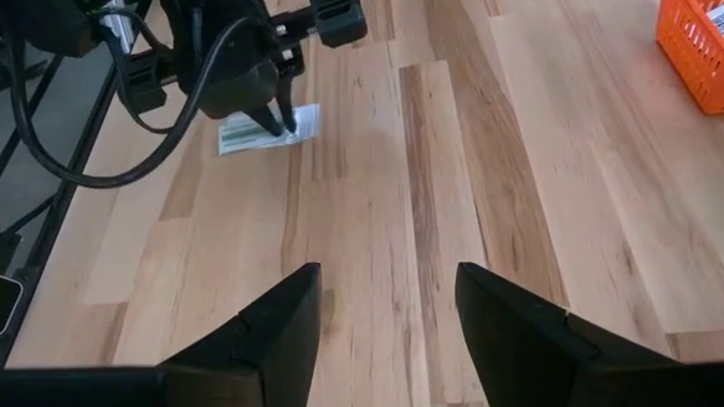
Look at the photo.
Comparing the spot at (176, 279) with the spot at (57, 384), the object at greater depth is the spot at (176, 279).
From the camera's viewpoint, the closer of the spot at (323, 403) and the spot at (604, 129) is the spot at (323, 403).
The 3D distance between the spot at (452, 30) and the spot at (176, 279) comes to 33 centimeters.
The scene depth at the spot at (378, 76) is 37 centimeters.
Ranking the spot at (584, 106) and the spot at (452, 30) by depth, the farther comes out as the spot at (452, 30).
